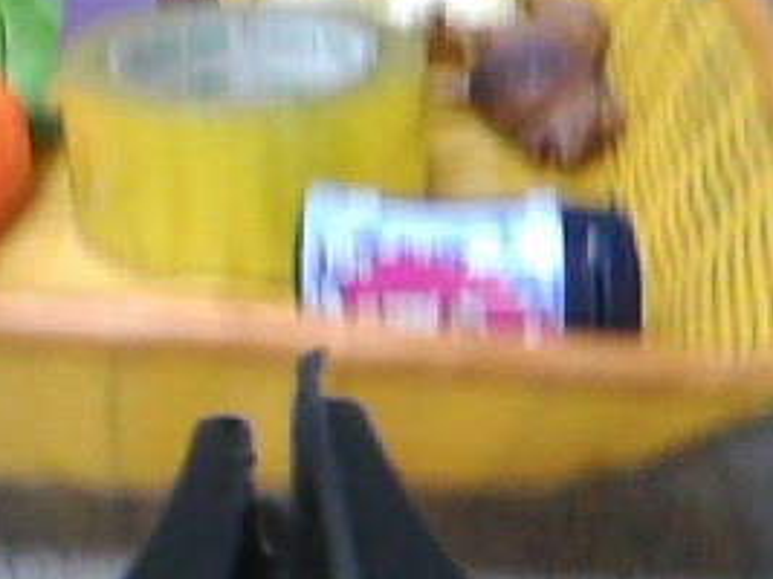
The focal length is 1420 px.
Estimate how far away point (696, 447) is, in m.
0.342
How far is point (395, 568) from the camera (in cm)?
8.7
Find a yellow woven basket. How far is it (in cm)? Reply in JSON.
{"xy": [56, 369], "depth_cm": 28.5}
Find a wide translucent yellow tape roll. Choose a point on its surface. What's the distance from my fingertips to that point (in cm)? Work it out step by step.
Where the fingertips would meet: pixel (294, 522), depth ≈ 11.7 cm
Wide translucent yellow tape roll: pixel (204, 108), depth ≈ 38.8 cm
Ahead = object depth - fingertip depth = 38.8 - 11.7 = 27.1 cm
Right of the fingertips ≈ -1.8 cm
Down from the fingertips ≈ -3.8 cm
Straight-line distance = √(ahead² + right² + down²) = √(27.1² + (-1.8)² + (-3.8)²) = 27.4 cm
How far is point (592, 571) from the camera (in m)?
0.304
